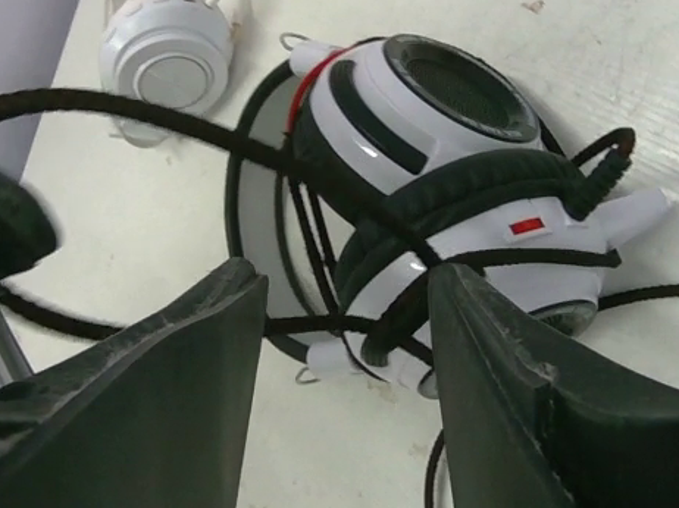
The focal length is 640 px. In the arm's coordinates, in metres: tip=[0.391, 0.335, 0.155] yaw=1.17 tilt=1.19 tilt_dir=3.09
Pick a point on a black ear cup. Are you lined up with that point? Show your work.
Black ear cup: pixel (493, 178)
Going straight down, the gripper lands at: (581, 288)
Error right in the picture ≈ 0.008 m (measured parallel to the ground, though from here the point appears left of the landing spot)
Error up in the picture ≈ 0.030 m
Picture right, in the arm's axes = (cos(yaw), sin(yaw)) = (cos(1.17), sin(1.17)) = (0.390, 0.921)
Picture up, in the arm's axes = (-sin(yaw), cos(yaw)) = (-0.921, 0.390)
Move = error right × picture right + error up × picture up = 0.008 × (0.390, 0.921) + 0.030 × (-0.921, 0.390) = (-0.025, 0.019) m
New position = tip + move = (0.391, 0.335) + (-0.025, 0.019) = (0.366, 0.354) m
Length of the move = √((-0.025)² + 0.019²) = 0.031 m
Lined up (within 0.02 m)? 0.031 ≥ 0.02, so no
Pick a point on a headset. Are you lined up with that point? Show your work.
Headset: pixel (168, 35)
Going straight down, the gripper lands at: (581, 288)
Error right in the picture ≈ -0.208 m
Error up in the picture ≈ 0.148 m
Picture right, in the arm's axes = (cos(yaw), sin(yaw)) = (cos(1.17), sin(1.17)) = (0.390, 0.921)
Picture up, in the arm's axes = (-sin(yaw), cos(yaw)) = (-0.921, 0.390)
Move = error right × picture right + error up × picture up = -0.208 × (0.390, 0.921) + 0.148 × (-0.921, 0.390) = (-0.217, -0.134) m
New position = tip + move = (0.391, 0.335) + (-0.217, -0.134) = (0.174, 0.201) m
Length of the move = √((-0.217)² + (-0.134)²) = 0.255 m
Lined up (within 0.02 m)? 0.255 ≥ 0.02, so no
